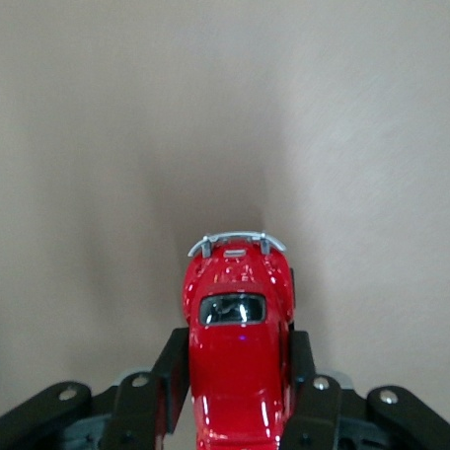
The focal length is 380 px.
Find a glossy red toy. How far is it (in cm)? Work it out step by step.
Pixel: (238, 292)
Edge pixels: (189, 340), (288, 340)
Apparent size = 288 - 189 = 99 px
Actual size ≈ 3.8 cm
Distance = focal length × actual size / apparent size = 380 × 3.8 / 99 = 14.6 cm
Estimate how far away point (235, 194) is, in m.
0.191
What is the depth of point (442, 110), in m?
0.188
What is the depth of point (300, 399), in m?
0.109
